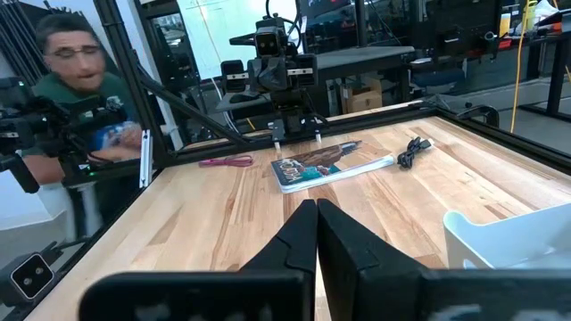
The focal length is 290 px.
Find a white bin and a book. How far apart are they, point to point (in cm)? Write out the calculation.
White bin: at (522, 242), depth ≈ 27.0 cm
Book: at (304, 170), depth ≈ 55.4 cm
Gap across the image ≈ 20.1 cm
Depth gap = 55.4 - 27.0 = 28.4 cm
Total distance = √(gap across the image² + depth gap²) = √(20.1² + 28.4²) = 34.8 cm
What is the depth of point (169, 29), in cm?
332.1
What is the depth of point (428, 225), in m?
0.360
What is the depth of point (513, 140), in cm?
49.9
